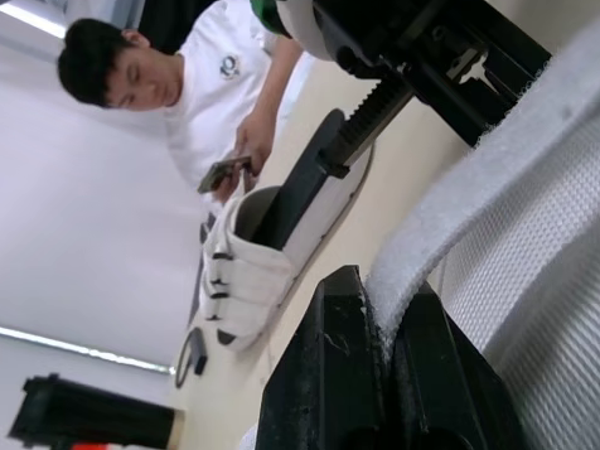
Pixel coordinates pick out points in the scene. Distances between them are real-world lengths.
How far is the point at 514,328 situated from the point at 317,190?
0.275 m

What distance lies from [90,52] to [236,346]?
86.6cm

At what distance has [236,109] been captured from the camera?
111.8 cm

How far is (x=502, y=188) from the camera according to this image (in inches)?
2.79

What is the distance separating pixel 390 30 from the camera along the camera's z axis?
5.78 inches

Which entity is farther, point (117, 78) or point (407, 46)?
point (117, 78)

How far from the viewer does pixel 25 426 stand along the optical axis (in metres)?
0.528

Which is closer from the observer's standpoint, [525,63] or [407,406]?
[407,406]

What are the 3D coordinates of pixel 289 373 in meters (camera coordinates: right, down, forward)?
(-0.001, 0.020, 0.066)

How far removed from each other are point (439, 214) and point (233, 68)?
1.097 metres

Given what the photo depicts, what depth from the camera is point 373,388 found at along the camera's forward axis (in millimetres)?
60

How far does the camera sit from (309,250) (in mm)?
378

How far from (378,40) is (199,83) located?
107.1 centimetres

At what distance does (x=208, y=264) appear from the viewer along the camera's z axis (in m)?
0.398

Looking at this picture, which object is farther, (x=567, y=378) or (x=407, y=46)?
(x=407, y=46)

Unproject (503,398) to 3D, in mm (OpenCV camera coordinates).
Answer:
(26, 22, 60)

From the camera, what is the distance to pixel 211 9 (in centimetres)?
117.3

